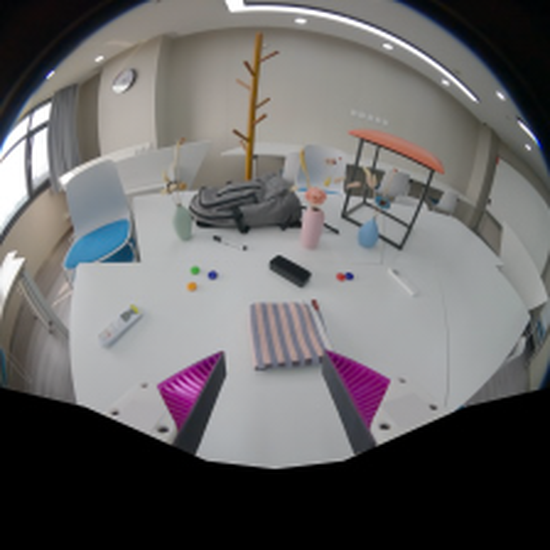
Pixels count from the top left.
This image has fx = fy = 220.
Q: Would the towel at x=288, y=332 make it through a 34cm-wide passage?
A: Yep.
